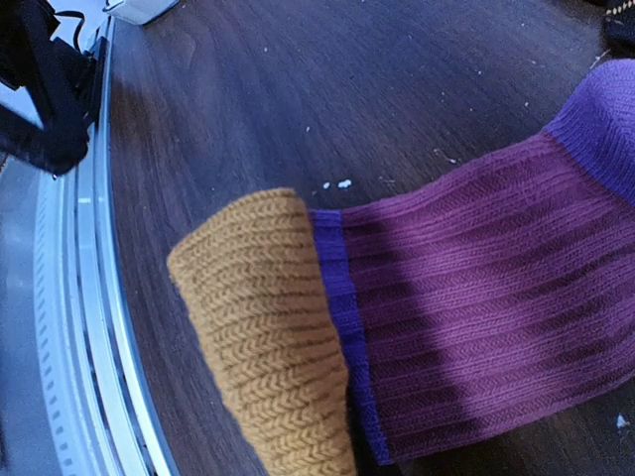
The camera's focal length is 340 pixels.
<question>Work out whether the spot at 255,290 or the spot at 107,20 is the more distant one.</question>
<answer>the spot at 107,20</answer>
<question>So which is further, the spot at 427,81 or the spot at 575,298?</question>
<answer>the spot at 427,81</answer>
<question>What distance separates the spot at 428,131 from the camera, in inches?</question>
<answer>approximately 4.4 in</answer>
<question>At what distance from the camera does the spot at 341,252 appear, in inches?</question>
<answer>approximately 3.9 in</answer>
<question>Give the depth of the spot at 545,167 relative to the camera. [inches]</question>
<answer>approximately 3.3 in</answer>
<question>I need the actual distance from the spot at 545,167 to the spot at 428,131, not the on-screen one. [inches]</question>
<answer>approximately 1.7 in</answer>
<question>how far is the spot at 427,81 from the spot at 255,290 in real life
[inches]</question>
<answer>approximately 4.1 in</answer>
